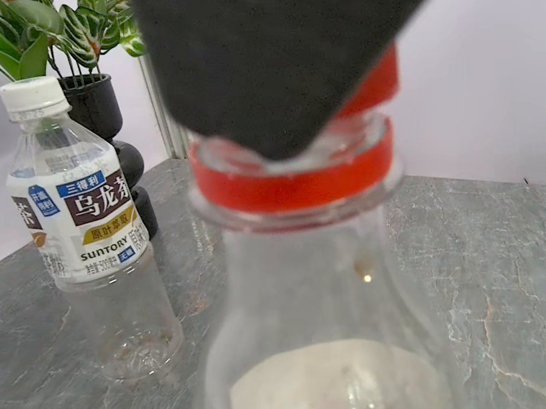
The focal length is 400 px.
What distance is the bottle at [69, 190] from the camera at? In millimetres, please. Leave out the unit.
236
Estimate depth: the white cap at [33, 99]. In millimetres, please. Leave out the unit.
226
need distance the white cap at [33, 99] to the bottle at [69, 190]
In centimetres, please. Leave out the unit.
5.1
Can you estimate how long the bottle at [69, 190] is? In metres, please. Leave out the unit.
0.214
